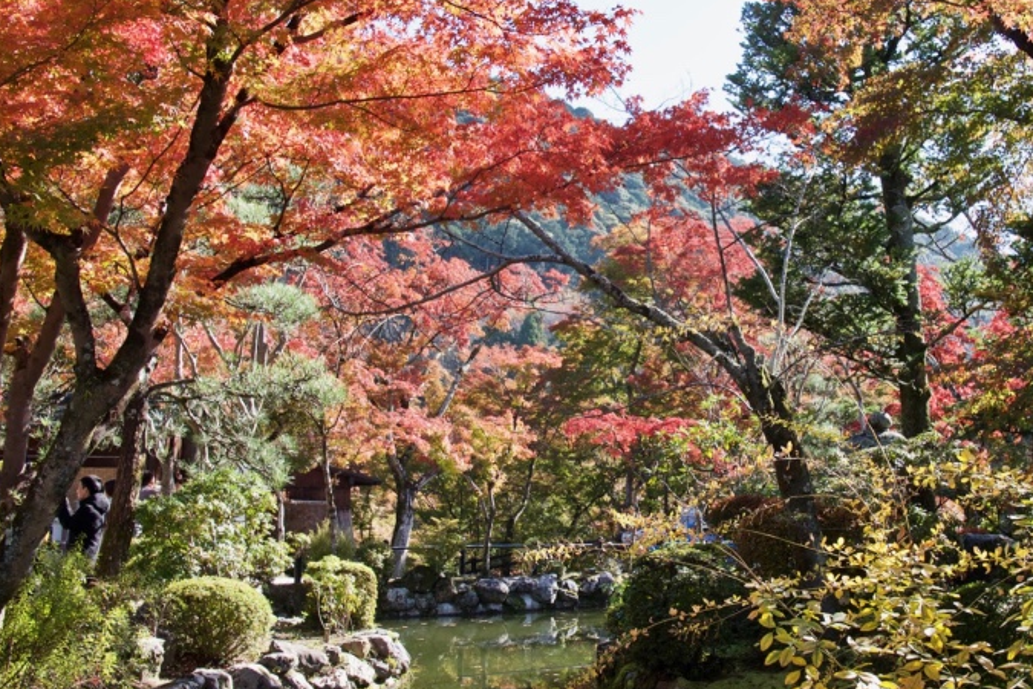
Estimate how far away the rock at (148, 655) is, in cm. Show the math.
Opposite edges: (148, 633), (148, 683)
Actual size ~ 41.3 cm
Size in pixels = 683 - 633 = 50 px
Focal length ~ 970 px
Depth = focal length * actual size / size in pixels = 970 * 41.3 / 50 = 801.2 cm
